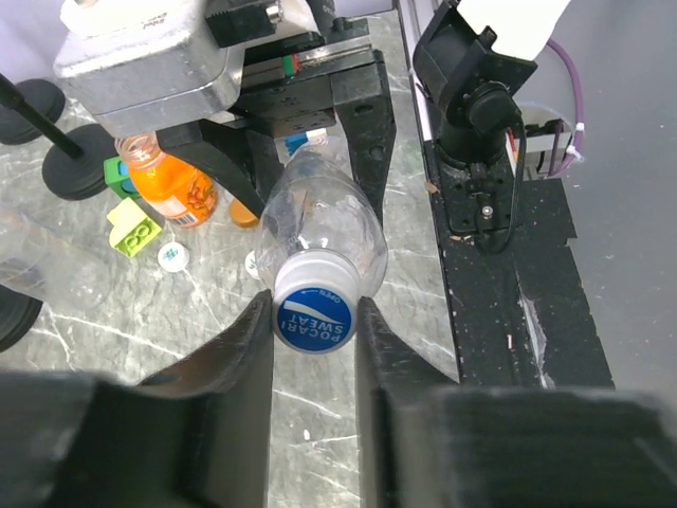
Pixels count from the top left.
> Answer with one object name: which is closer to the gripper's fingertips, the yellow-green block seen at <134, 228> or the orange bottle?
the orange bottle
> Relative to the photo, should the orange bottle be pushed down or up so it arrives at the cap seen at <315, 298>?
down
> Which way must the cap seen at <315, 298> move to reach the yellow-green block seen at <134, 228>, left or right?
left
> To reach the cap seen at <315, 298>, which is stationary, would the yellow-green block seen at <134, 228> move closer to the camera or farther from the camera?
closer
